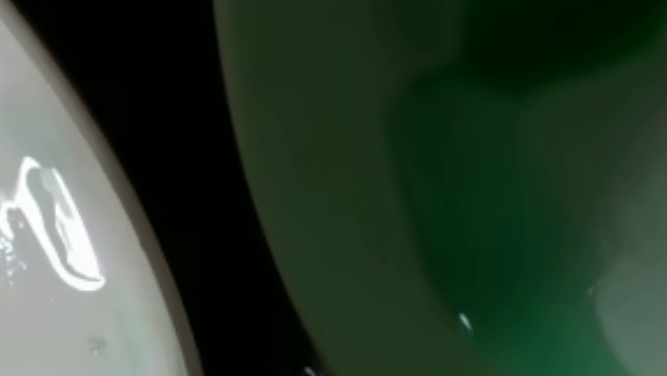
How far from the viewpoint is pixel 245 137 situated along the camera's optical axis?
85 millimetres

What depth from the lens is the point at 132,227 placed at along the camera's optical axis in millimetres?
91

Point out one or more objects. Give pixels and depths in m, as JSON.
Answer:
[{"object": "green-tinted plate", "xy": [615, 174], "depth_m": 0.084}]

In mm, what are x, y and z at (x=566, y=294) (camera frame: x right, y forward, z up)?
(26, 90, -12)

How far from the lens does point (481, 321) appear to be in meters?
0.09

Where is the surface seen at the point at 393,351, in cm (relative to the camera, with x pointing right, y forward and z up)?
(0.7, 9.3, -2.0)

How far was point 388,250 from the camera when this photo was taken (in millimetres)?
89

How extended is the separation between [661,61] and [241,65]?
41 mm

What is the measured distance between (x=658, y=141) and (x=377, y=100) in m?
0.03

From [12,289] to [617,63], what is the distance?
0.07 metres

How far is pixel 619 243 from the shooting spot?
0.285 ft

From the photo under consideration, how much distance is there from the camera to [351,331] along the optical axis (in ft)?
0.30

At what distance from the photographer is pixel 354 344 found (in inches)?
3.63

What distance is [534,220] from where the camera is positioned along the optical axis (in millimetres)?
87

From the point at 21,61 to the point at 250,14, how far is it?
0.03 metres
